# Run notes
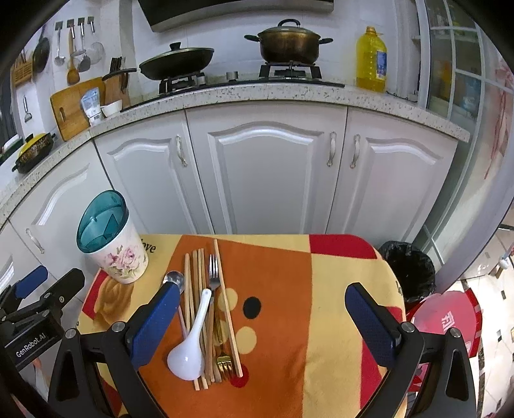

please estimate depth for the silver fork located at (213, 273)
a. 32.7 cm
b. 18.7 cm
a.
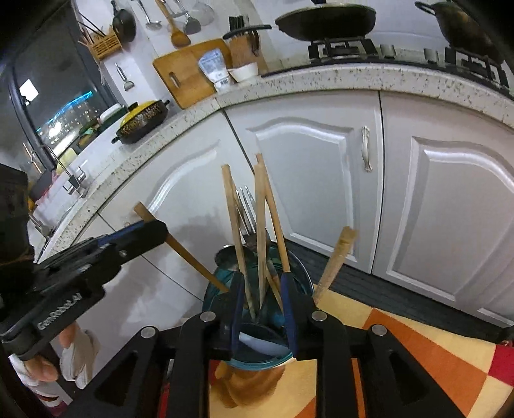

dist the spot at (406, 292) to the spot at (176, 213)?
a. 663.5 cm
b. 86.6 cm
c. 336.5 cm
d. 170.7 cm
b.
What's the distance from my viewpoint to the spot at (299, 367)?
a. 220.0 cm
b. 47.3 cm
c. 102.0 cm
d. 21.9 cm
d.
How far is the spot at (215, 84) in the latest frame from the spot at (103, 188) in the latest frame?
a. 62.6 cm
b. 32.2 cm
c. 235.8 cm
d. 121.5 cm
a.
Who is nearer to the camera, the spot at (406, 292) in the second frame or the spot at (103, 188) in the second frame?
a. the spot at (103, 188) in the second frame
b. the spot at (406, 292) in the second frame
a.
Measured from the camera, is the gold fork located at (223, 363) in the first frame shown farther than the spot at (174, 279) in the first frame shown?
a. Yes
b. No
b.
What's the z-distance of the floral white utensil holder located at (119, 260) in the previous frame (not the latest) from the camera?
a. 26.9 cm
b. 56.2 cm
a.
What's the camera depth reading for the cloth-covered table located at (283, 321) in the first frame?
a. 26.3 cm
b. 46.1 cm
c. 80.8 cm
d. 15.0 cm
a.
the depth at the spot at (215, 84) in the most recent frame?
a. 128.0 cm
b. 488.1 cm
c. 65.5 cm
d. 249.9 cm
c.
